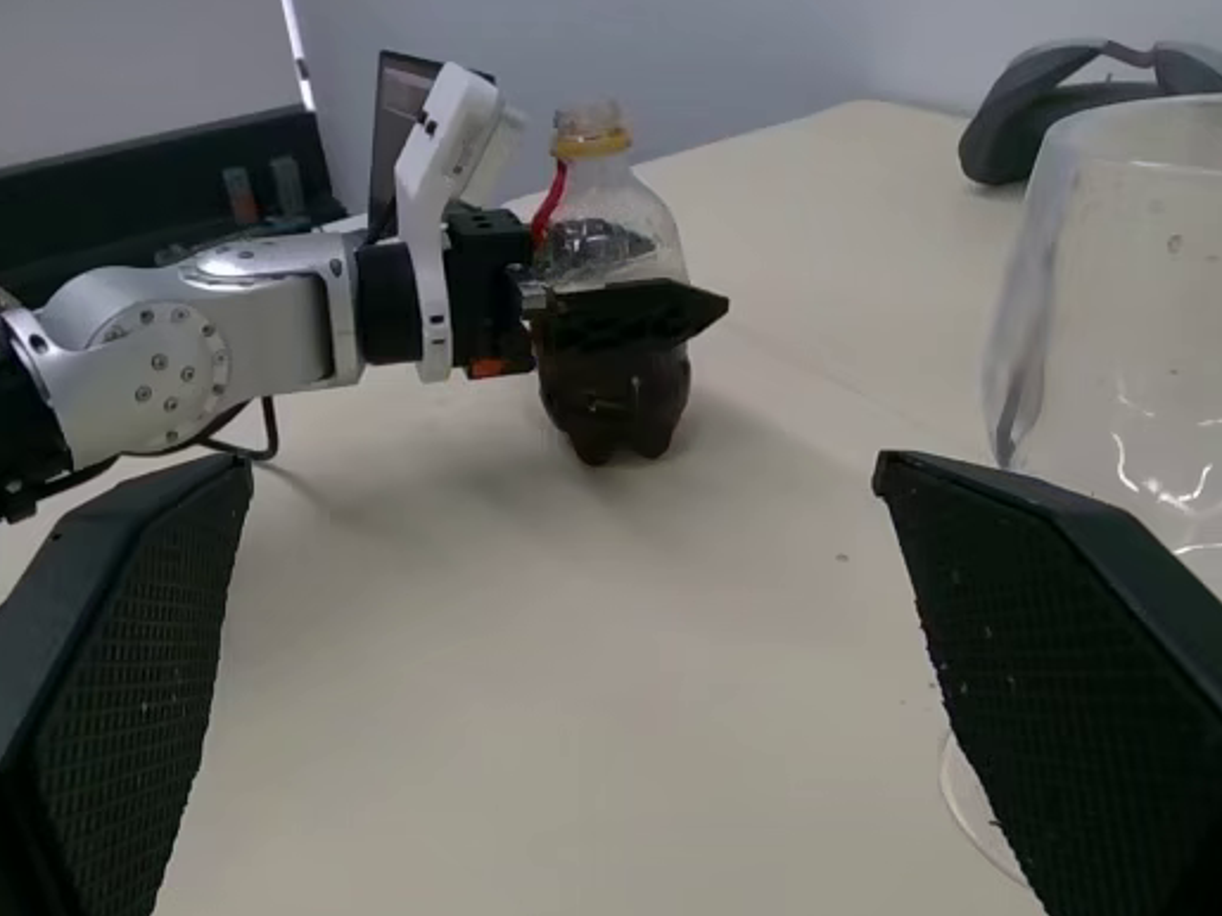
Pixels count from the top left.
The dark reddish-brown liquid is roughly 6 centimetres across.
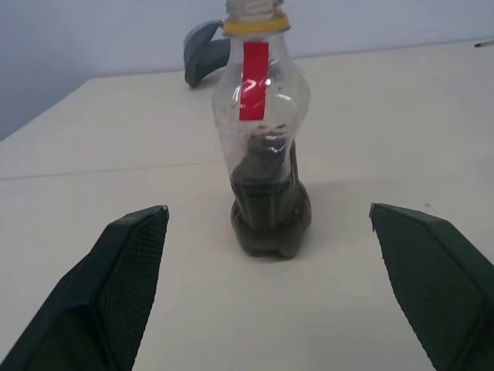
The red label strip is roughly 1 centimetre across.
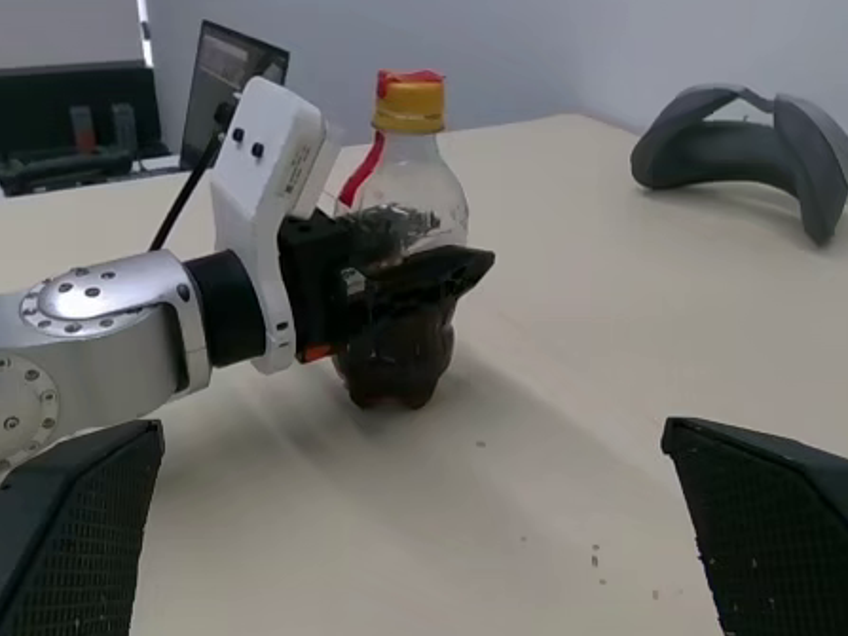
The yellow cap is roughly 3 centimetres across.
